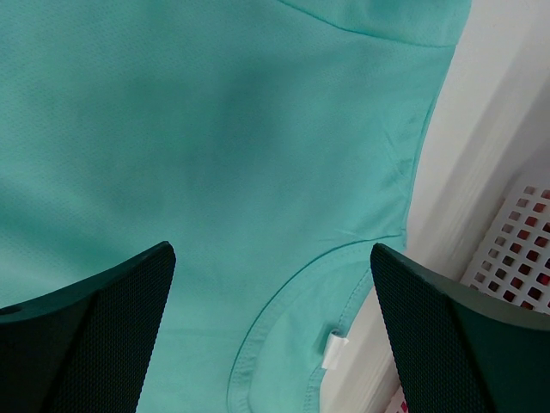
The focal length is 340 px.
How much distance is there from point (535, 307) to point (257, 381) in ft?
0.60

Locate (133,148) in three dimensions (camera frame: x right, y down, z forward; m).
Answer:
(-0.065, -0.026, 0.152)

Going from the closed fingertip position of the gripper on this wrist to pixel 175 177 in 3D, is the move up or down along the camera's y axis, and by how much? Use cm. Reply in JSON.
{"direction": "up", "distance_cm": 3.2}

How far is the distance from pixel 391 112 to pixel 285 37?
7.7 centimetres

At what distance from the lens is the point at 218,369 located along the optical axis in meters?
0.22

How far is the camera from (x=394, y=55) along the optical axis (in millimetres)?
184

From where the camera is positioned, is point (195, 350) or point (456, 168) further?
point (456, 168)

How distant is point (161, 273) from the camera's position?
0.13 m

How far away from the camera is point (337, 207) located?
0.675ft

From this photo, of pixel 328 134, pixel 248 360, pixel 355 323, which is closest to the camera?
pixel 328 134

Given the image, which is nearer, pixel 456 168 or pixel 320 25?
pixel 320 25

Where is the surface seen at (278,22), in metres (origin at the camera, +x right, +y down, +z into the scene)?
(0.001, -0.084, 0.153)

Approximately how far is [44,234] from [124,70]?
81 millimetres

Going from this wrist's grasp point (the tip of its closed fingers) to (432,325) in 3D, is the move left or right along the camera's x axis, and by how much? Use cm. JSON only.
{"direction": "right", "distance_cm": 4.4}

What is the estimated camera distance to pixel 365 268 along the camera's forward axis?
0.751ft

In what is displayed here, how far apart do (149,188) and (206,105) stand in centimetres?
4.8

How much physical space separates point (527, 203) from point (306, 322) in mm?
180

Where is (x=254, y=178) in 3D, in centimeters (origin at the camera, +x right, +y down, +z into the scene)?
(-1.2, -1.5, 18.0)

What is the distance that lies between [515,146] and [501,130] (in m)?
0.02

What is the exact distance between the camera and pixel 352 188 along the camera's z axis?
0.671ft

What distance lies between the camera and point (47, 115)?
0.446 feet

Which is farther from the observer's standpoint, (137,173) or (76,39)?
(137,173)

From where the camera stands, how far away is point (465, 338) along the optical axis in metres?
0.07

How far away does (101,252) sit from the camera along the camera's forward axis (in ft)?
0.54

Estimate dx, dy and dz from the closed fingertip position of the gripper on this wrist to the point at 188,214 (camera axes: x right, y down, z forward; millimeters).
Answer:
(-42, -14, 24)

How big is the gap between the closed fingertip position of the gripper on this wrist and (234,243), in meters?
0.04

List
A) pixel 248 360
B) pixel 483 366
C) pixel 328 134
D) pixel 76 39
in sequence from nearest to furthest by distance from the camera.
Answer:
1. pixel 483 366
2. pixel 76 39
3. pixel 328 134
4. pixel 248 360
